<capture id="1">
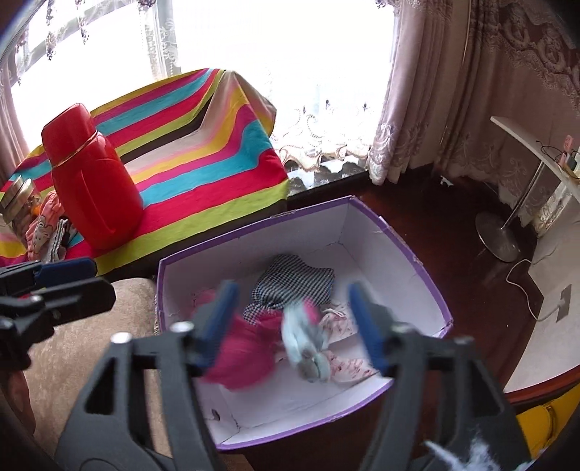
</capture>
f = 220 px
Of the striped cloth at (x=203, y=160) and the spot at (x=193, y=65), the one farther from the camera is the spot at (x=193, y=65).
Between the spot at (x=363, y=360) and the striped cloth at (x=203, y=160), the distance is 19 in.
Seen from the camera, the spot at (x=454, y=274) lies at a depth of 36 in.
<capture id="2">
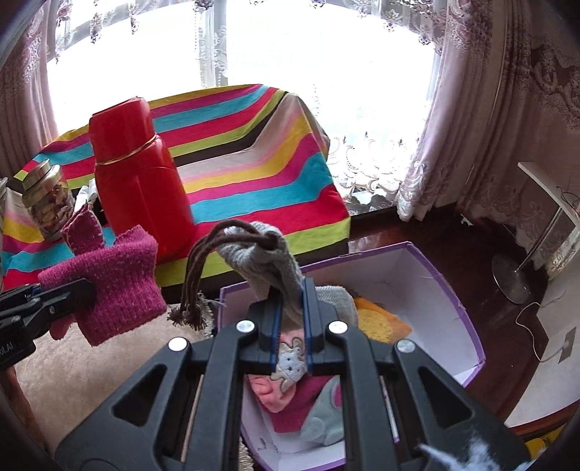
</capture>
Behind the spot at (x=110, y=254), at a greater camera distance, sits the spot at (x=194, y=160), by 16 in.
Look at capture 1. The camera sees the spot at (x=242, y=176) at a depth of 15 in.
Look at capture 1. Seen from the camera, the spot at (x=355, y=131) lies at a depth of 45 in.
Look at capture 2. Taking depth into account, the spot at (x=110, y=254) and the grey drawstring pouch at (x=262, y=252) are 4 in apart.
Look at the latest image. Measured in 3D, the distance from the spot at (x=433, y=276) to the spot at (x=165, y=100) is 32 in.
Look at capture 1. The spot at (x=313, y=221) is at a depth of 13 in.
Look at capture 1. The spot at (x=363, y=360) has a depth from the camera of 10 in.
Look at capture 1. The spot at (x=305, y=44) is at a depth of 26 in.
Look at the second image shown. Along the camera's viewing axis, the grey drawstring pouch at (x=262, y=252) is 4 in out.
